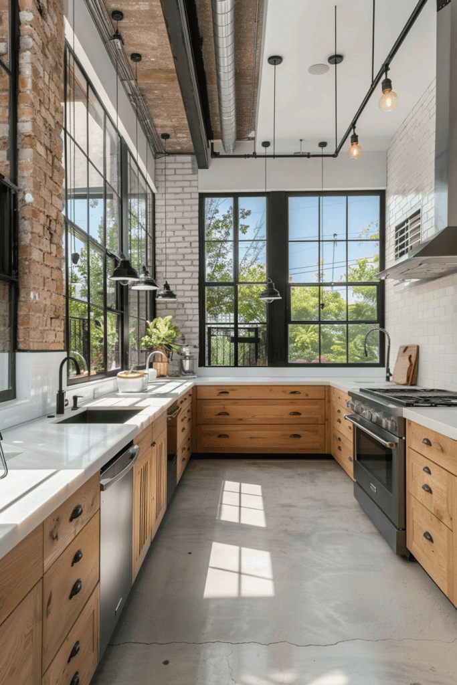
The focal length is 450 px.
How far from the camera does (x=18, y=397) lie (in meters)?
2.27

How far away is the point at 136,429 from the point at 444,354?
278 cm

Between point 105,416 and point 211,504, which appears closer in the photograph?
point 105,416

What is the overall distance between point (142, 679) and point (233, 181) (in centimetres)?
513

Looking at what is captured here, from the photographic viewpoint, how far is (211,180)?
18.4 feet

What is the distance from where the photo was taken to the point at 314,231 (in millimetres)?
5582

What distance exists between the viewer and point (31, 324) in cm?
229

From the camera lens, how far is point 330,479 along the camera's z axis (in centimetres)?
421

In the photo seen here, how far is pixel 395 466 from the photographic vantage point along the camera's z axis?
8.77ft

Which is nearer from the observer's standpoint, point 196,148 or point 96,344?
point 96,344

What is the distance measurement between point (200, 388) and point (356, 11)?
3517mm

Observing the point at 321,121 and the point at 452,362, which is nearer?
the point at 452,362

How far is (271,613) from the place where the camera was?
2.06m

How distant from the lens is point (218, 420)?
4918 millimetres

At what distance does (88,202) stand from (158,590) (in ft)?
8.83

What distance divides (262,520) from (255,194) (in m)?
3.99

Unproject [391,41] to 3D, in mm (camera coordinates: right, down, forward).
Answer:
(1201, -2218, 3309)

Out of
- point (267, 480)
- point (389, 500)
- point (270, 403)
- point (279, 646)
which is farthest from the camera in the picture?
point (270, 403)

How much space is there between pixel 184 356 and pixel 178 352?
11 centimetres

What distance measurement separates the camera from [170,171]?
570 cm

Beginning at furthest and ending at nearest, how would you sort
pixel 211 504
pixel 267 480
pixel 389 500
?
1. pixel 267 480
2. pixel 211 504
3. pixel 389 500

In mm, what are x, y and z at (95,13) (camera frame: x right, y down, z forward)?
(-957, -2364, 3232)

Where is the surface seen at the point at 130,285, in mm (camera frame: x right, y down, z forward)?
(-945, -543, 4320)
